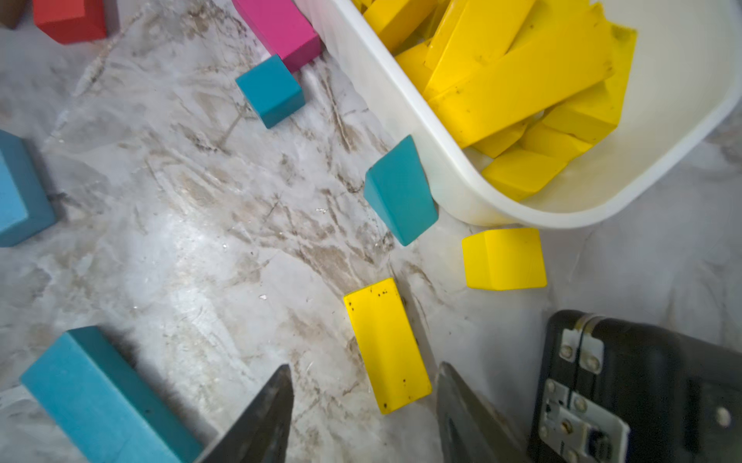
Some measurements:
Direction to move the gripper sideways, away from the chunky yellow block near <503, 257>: left.
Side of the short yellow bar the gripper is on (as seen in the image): left
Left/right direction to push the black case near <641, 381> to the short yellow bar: left.
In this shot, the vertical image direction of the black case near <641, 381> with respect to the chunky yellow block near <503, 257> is down.
